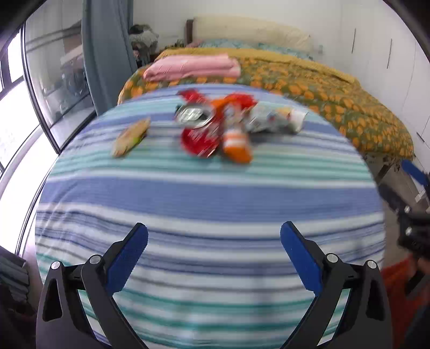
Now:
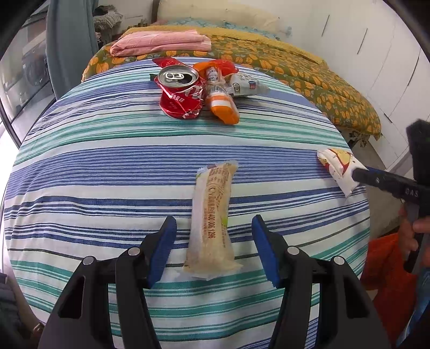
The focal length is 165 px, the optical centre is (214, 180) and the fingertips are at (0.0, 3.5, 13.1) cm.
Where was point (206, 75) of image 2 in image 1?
[224, 111]
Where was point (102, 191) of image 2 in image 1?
[122, 214]
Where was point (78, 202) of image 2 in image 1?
[102, 220]
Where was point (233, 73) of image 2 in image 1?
[252, 107]
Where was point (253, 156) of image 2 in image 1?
[261, 196]
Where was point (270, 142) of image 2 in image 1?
[282, 181]
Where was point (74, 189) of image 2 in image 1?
[101, 209]
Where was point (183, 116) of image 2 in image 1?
[198, 155]
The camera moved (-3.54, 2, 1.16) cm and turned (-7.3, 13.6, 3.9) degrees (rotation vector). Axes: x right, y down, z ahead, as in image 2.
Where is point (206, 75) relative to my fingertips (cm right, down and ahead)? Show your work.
In image 1: (224, 111)
Lens distortion: significant, but it mostly cancels in the depth
Corrected for the turn = (224, 111) rotated by (7.3, -13.6, -3.9) degrees = (178, 84)
Parallax in x = 178 - 206 = -28 px
Pixels from centre = 178 - 214 = -36 px
Depth = (focal length × move right - pixels from centre × move ahead) / parallax = (165 × (-3.54) - (-36) × 1.16) / (-28) = (-584.1 - (-41.76)) / (-28) = -542.34 / (-28) = 19.4 cm
Right of the camera ≈ -1.0 cm
Down from the camera ≈ -14.6 cm
Offset = (right, down, depth) - fingertips = (-1.0, -14.6, 19.4) - (0.0, 3.5, 13.1) = (-1.0, -18.1, 6.3) cm
Between the fingers? no
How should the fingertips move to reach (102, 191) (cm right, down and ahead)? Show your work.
In image 1: (122, 214)
Lens distortion: too large to triangulate
Depth by eye ≈ 13.1 cm
Right of the camera ≈ -10.6 cm
Down from the camera ≈ 1.0 cm
Offset = (right, down, depth) - fingertips = (-10.6, 1.0, 13.1) - (0.0, 3.5, 13.1) = (-10.6, -2.5, 0.0) cm
Between the fingers? no
